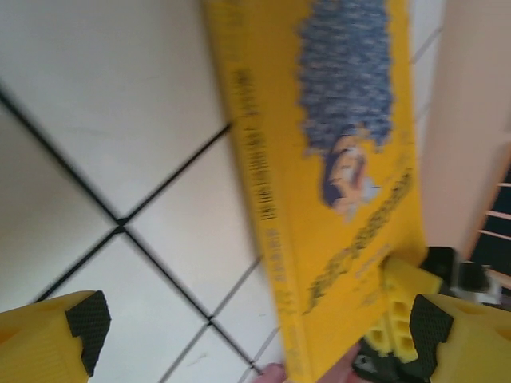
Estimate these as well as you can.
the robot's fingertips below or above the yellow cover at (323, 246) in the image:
below
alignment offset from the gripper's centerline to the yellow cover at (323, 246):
right: 35 millimeters / down: 27 millimeters
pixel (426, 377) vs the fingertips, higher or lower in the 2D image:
lower
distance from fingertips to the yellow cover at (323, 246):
81 millimeters
